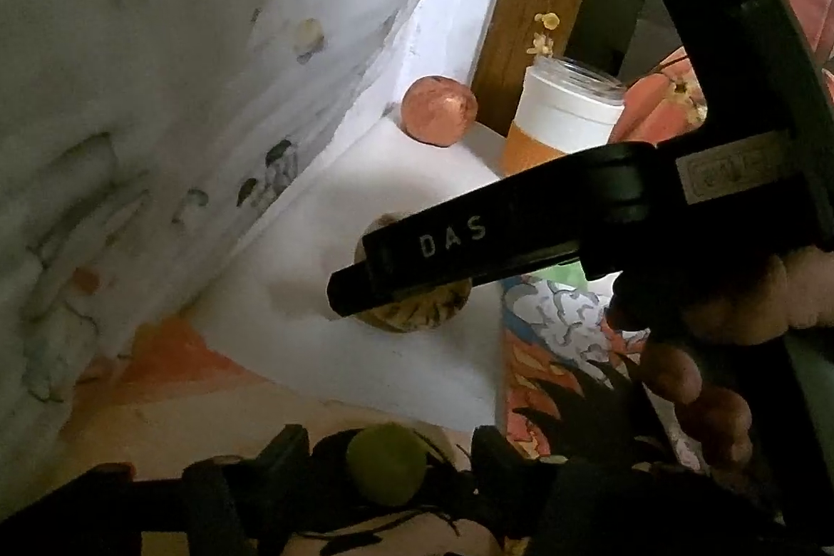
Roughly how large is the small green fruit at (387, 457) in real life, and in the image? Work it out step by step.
Actual size ≈ 2.6 cm
Edges: (370, 501), (401, 425)
Size in pixels = sqrt((401 - 370)^2 + (501 - 425)^2) = 82 px
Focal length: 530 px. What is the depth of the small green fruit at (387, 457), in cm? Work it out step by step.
Depth = focal length * actual size / size in pixels = 530 * 2.6 / 82 = 16.8 cm
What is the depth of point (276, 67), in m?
0.17
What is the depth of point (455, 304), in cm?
21.9
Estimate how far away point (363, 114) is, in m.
0.39
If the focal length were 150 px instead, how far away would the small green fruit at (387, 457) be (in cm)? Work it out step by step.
Depth = focal length * actual size / size in pixels = 150 * 2.6 / 82 = 4.8 cm
